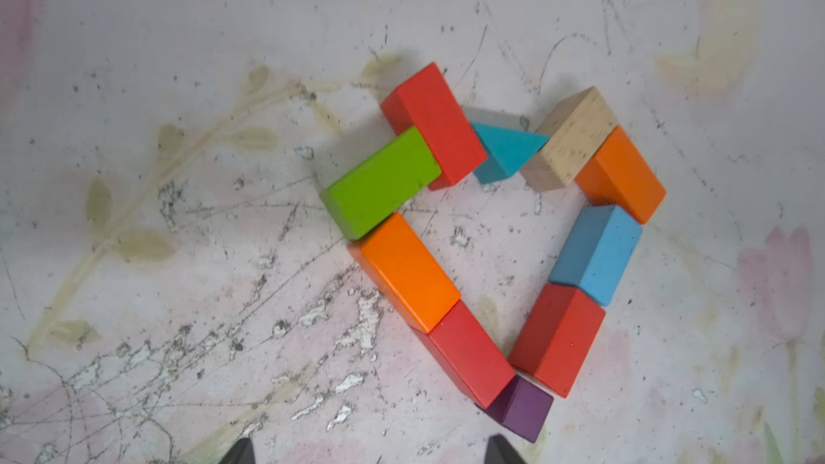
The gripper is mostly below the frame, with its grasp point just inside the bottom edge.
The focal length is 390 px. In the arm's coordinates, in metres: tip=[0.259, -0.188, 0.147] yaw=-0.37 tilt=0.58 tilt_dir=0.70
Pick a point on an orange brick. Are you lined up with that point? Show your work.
Orange brick: pixel (391, 254)
Spot straight below the gripper: (302, 345)
Error right in the picture ≈ 0.043 m
Error up in the picture ≈ 0.049 m
Picture right, in the arm's axes = (cos(yaw), sin(yaw)) = (cos(-0.37), sin(-0.37)) = (0.932, -0.362)
Picture up, in the arm's axes = (-sin(yaw), cos(yaw)) = (0.362, 0.932)
Move = error right × picture right + error up × picture up = 0.043 × (0.932, -0.362) + 0.049 × (0.362, 0.932) = (0.058, 0.030) m
Target = tip + move = (0.259, -0.188) + (0.058, 0.030) = (0.317, -0.158) m
Distance to move = √(0.058² + 0.030²) = 0.065 m
Lined up (within 0.02 m)? 0.065 ≥ 0.02, so no
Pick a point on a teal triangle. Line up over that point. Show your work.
Teal triangle: pixel (510, 146)
Spot straight below the gripper: (302, 345)
Error right in the picture ≈ 0.117 m
Error up in the picture ≈ 0.108 m
Picture right, in the arm's axes = (cos(yaw), sin(yaw)) = (cos(-0.37), sin(-0.37)) = (0.932, -0.362)
Picture up, in the arm's axes = (-sin(yaw), cos(yaw)) = (0.362, 0.932)
Move = error right × picture right + error up × picture up = 0.117 × (0.932, -0.362) + 0.108 × (0.362, 0.932) = (0.148, 0.058) m
Target = tip + move = (0.259, -0.188) + (0.148, 0.058) = (0.407, -0.130) m
Distance to move = √(0.148² + 0.058²) = 0.159 m
Lined up to begin with (within 0.02 m)? 0.159 ≥ 0.02, so no
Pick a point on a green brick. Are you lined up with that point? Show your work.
Green brick: pixel (399, 170)
Spot straight below the gripper: (302, 345)
Error right in the picture ≈ 0.047 m
Error up in the picture ≈ 0.091 m
Picture right, in the arm's axes = (cos(yaw), sin(yaw)) = (cos(-0.37), sin(-0.37)) = (0.932, -0.362)
Picture up, in the arm's axes = (-sin(yaw), cos(yaw)) = (0.362, 0.932)
Move = error right × picture right + error up × picture up = 0.047 × (0.932, -0.362) + 0.091 × (0.362, 0.932) = (0.077, 0.068) m
Target = tip + move = (0.259, -0.188) + (0.077, 0.068) = (0.336, -0.120) m
Distance to move = √(0.077² + 0.068²) = 0.103 m
Lined up (within 0.02 m)? 0.103 ≥ 0.02, so no
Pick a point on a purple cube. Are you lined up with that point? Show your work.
Purple cube: pixel (521, 406)
Spot straight below the gripper: (302, 345)
Error right in the picture ≈ 0.127 m
Error up in the picture ≈ -0.038 m
Picture right, in the arm's axes = (cos(yaw), sin(yaw)) = (cos(-0.37), sin(-0.37)) = (0.932, -0.362)
Picture up, in the arm's axes = (-sin(yaw), cos(yaw)) = (0.362, 0.932)
Move = error right × picture right + error up × picture up = 0.127 × (0.932, -0.362) + (-0.038) × (0.362, 0.932) = (0.105, -0.081) m
Target = tip + move = (0.259, -0.188) + (0.105, -0.081) = (0.364, -0.269) m
Distance to move = √(0.105² + (-0.081)²) = 0.133 m
Lined up (within 0.02 m)? 0.133 ≥ 0.02, so no
